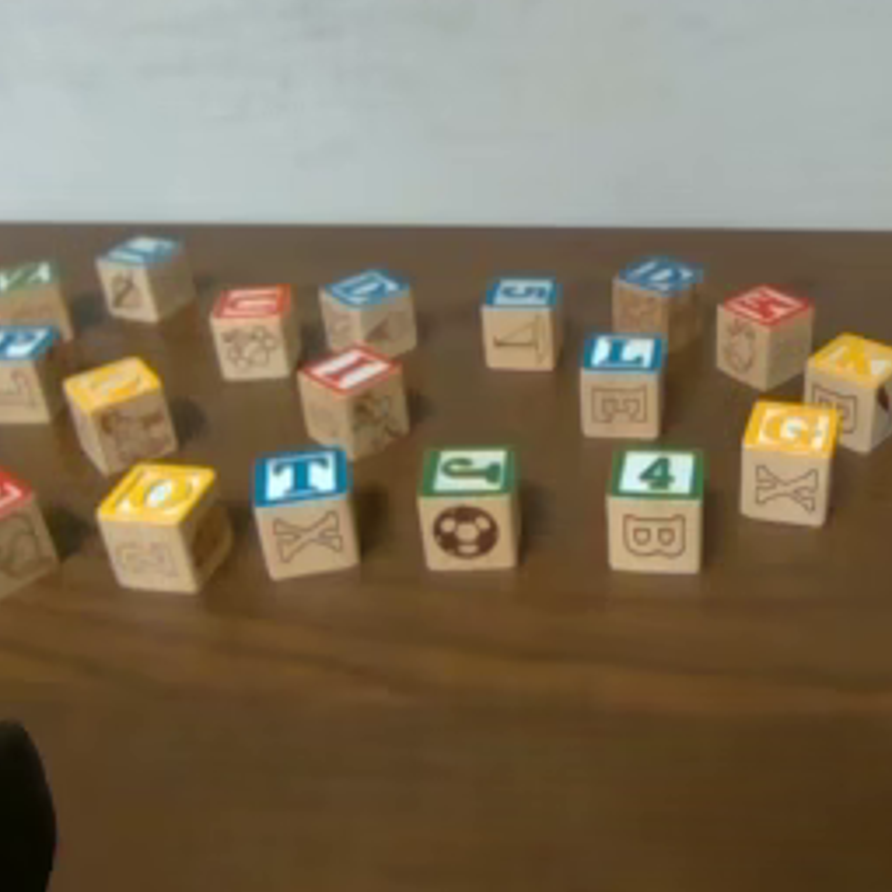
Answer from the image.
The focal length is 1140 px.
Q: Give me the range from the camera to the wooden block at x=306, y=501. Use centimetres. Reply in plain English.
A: The wooden block at x=306, y=501 appears at a camera distance of 36.5cm.
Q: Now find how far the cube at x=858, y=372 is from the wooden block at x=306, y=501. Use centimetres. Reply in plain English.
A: The Euclidean distance from the wooden block at x=306, y=501 to the cube at x=858, y=372 measures 20.3cm.
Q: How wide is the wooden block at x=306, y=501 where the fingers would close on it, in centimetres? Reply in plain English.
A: Edge to edge, the wooden block at x=306, y=501 spans 3.1cm.
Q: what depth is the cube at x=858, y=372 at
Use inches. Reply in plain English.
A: The cube at x=858, y=372 appears at a camera distance of 16.6in.
